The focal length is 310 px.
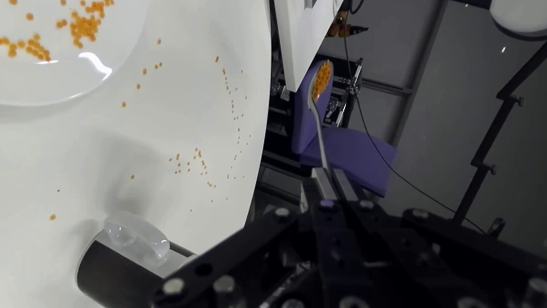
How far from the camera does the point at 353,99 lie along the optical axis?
2.22m

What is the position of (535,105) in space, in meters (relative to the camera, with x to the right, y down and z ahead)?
(2.213, -0.408, 2.709)

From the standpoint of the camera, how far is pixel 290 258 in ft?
0.39

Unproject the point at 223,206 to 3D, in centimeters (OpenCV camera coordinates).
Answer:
(-10.0, 10.4, 62.5)

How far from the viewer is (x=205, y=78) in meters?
0.42

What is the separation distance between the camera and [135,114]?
1.066 ft

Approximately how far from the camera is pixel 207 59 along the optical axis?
41.1 cm

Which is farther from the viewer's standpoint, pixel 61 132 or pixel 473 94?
pixel 473 94

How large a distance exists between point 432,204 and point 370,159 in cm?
143.0

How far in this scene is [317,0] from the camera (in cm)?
65.1

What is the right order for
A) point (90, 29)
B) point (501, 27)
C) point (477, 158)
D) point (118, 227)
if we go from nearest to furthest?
1. point (90, 29)
2. point (118, 227)
3. point (501, 27)
4. point (477, 158)

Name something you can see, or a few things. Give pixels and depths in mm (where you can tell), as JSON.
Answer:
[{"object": "purple chair", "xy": [344, 147], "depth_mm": 1779}, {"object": "metal spoon", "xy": [319, 128]}]

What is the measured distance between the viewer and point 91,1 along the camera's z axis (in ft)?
0.78

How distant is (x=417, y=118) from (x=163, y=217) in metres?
3.01

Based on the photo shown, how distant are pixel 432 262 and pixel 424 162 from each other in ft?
10.61

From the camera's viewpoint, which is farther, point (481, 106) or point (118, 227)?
point (481, 106)

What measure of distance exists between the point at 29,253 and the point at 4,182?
7.4 cm

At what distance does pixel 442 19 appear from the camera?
2.89 meters
